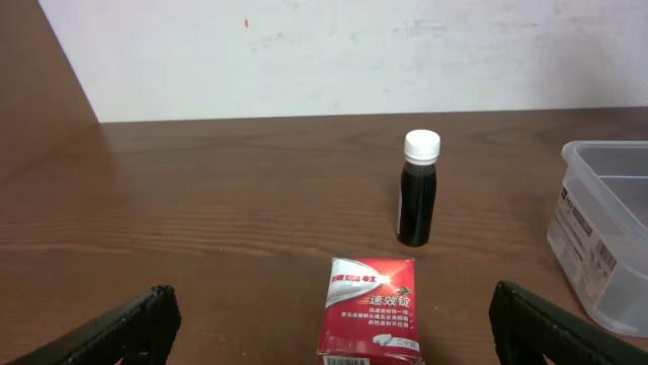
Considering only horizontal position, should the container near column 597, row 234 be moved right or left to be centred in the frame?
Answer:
Left.
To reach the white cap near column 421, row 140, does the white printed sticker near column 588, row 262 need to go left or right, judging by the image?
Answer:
Left.
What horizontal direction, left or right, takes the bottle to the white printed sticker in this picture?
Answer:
Right.
